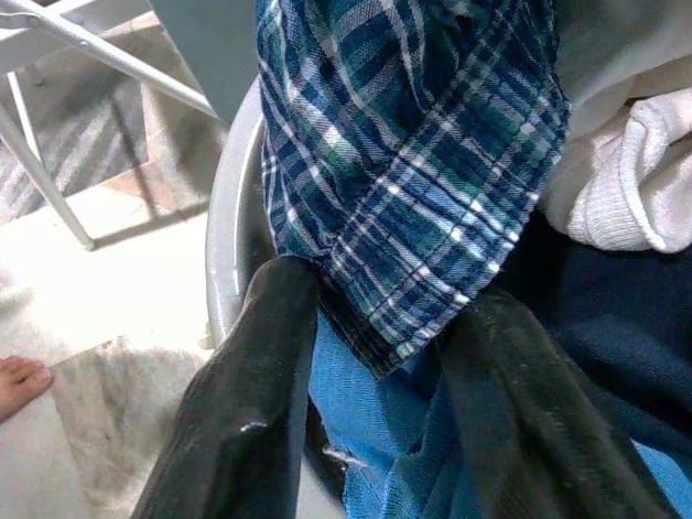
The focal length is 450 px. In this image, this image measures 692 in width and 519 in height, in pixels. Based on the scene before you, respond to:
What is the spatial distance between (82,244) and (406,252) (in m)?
0.872

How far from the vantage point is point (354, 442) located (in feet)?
0.377

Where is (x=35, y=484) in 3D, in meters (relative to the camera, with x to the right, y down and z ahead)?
(-0.485, 0.352, 0.705)

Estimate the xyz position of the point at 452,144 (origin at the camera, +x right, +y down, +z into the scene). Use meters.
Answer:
(0.018, -0.019, 0.075)

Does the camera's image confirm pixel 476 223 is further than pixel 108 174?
No

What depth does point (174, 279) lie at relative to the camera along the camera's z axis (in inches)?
31.57

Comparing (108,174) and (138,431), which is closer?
(138,431)

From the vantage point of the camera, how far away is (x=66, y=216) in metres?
0.717

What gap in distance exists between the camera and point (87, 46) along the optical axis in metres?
0.461

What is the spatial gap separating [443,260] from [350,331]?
0.025 m

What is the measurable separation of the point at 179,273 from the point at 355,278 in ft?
2.560

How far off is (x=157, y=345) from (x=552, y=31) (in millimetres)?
802

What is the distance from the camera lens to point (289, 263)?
0.088m

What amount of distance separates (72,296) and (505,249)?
2.899ft

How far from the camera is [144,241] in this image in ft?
2.711

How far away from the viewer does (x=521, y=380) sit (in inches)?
2.49

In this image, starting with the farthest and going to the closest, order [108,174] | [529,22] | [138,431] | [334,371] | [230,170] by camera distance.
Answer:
[108,174]
[138,431]
[230,170]
[334,371]
[529,22]

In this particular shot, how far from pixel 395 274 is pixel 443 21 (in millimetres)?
41

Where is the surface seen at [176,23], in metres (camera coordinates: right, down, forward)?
(-0.087, -0.121, 0.229)

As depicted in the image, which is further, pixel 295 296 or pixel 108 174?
pixel 108 174

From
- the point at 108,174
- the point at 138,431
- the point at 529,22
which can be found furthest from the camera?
the point at 108,174

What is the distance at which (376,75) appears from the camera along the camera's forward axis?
0.071 meters

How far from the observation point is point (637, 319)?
0.356ft
